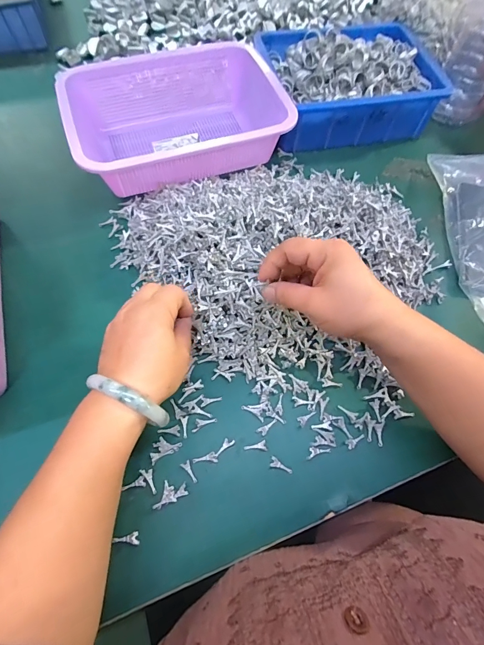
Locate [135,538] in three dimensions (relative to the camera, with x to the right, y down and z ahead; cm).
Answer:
(-8.6, 17.5, 27.3)

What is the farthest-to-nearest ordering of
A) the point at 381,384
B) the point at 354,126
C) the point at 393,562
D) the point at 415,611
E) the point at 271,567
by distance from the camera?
the point at 354,126, the point at 381,384, the point at 271,567, the point at 393,562, the point at 415,611

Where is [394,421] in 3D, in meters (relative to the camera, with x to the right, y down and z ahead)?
(0.148, 0.096, 0.327)

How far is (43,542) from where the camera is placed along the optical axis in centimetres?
20.8

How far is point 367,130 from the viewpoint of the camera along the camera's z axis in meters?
0.47

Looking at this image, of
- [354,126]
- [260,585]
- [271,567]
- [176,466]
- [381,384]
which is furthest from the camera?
[354,126]

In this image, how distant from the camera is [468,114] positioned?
514 millimetres

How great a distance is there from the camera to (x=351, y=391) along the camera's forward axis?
339mm

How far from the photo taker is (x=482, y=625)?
16.3 centimetres

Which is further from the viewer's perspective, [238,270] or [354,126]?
[354,126]

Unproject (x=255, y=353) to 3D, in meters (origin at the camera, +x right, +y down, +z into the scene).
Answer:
(0.014, 0.032, 0.342)

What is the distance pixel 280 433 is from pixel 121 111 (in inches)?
19.07

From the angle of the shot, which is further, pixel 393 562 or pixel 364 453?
pixel 364 453

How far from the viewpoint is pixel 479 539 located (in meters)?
0.21

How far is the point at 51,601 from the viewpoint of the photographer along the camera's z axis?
0.654ft

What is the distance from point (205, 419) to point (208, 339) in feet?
0.25

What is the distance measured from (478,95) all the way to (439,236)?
256mm

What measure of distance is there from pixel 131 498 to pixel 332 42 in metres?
0.62

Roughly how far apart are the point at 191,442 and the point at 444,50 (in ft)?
2.16

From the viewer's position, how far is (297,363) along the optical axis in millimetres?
346

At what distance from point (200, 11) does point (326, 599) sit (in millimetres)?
821

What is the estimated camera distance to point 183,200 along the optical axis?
1.283 feet

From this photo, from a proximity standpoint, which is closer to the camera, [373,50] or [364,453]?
[364,453]
